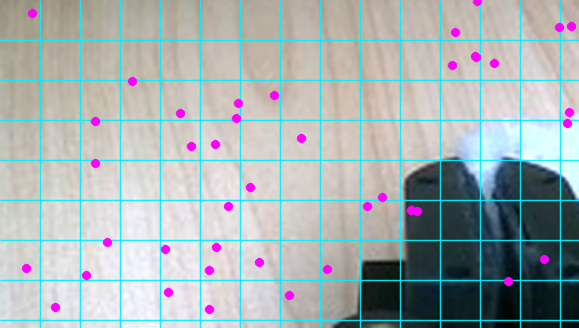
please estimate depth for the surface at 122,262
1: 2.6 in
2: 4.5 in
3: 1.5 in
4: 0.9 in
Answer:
2
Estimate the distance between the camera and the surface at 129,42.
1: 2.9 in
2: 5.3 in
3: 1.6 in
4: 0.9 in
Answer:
2
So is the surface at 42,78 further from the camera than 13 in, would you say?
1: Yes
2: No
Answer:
2
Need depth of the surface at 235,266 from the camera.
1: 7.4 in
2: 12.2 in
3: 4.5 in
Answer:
3
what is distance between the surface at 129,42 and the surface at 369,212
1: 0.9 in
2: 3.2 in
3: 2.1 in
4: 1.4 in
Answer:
3
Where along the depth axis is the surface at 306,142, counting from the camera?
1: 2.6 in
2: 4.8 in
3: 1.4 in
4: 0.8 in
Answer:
2
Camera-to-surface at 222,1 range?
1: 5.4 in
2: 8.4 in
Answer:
1
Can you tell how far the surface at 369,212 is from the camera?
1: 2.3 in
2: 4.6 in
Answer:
2
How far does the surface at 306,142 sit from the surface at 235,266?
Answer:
0.9 in
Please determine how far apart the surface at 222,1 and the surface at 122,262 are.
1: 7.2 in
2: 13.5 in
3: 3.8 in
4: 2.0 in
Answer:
4
